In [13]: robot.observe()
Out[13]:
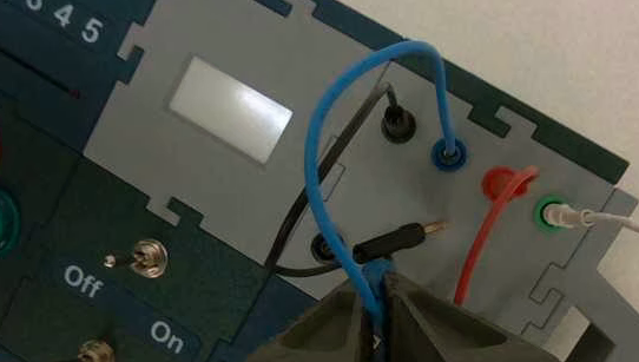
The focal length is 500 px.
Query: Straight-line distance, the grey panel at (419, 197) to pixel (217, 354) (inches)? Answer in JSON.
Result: {"estimate_in": 4.3}
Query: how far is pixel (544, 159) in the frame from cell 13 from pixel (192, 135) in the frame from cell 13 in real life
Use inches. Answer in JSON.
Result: {"estimate_in": 5.6}
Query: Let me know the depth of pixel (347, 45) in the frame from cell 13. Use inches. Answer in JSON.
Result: {"estimate_in": 8.0}
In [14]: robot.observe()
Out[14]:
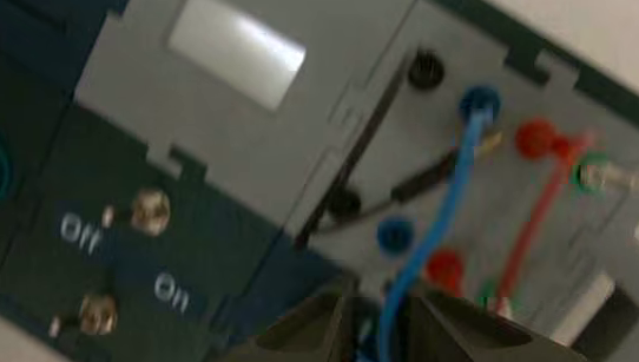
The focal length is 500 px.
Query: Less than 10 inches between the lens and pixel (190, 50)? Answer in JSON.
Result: {"estimate": true}
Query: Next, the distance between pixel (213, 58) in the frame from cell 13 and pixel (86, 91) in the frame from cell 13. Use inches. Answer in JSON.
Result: {"estimate_in": 2.4}
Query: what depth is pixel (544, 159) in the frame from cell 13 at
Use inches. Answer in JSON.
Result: {"estimate_in": 7.5}
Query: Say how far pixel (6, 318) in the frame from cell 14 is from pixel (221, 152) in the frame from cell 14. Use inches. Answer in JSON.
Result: {"estimate_in": 5.2}
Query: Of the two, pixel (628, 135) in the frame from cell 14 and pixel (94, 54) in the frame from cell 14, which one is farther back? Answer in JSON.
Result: {"estimate": "pixel (94, 54) in the frame from cell 14"}
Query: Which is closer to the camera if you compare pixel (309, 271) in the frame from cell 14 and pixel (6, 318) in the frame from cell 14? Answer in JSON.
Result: {"estimate": "pixel (309, 271) in the frame from cell 14"}
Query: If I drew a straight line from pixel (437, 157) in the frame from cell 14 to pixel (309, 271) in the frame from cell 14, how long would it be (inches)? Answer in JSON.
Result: {"estimate_in": 2.6}
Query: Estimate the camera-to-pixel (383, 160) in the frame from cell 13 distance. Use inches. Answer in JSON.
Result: {"estimate_in": 7.9}
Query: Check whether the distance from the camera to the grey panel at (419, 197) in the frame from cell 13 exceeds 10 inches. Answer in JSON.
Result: {"estimate": false}
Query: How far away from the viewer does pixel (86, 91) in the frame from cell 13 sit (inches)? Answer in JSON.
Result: {"estimate_in": 8.9}
